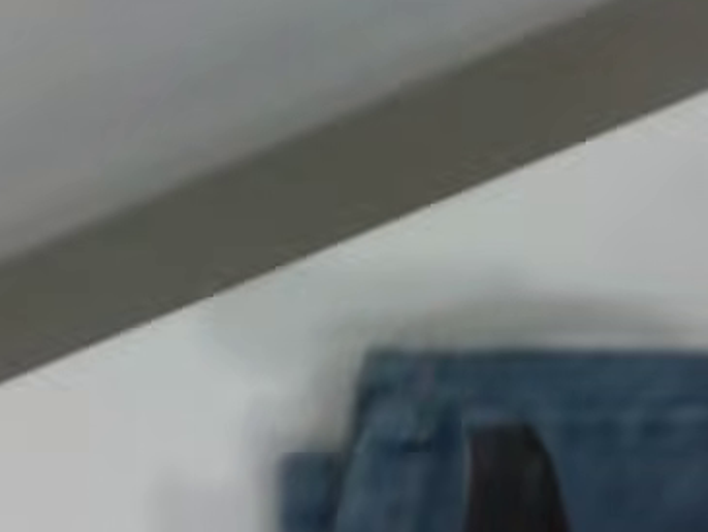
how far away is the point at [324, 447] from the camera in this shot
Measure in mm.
345
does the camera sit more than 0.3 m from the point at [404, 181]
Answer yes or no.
yes
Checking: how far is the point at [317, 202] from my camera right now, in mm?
367
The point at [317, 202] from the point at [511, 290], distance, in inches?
2.6
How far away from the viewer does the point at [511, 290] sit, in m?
0.350
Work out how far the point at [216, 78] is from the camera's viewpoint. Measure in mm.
378
